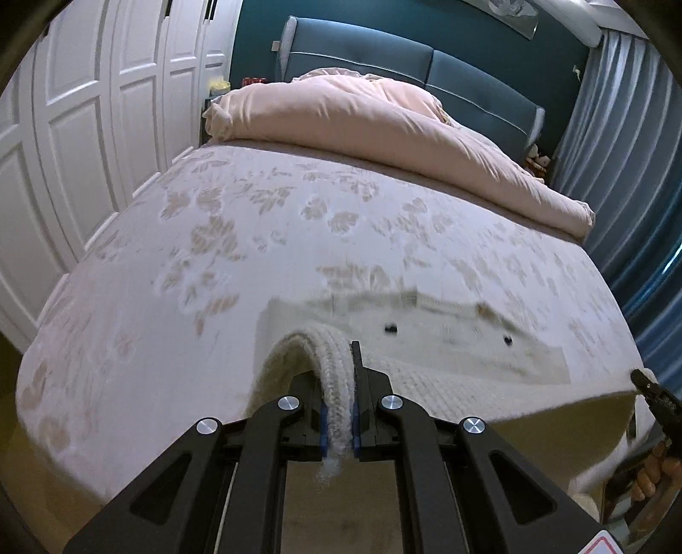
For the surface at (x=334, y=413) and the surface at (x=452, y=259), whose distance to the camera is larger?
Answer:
the surface at (x=452, y=259)
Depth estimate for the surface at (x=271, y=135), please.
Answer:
approx. 68.3 cm
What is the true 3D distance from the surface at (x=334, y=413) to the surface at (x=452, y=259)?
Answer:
approx. 50.1 cm
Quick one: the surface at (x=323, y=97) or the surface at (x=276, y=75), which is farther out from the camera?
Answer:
the surface at (x=276, y=75)
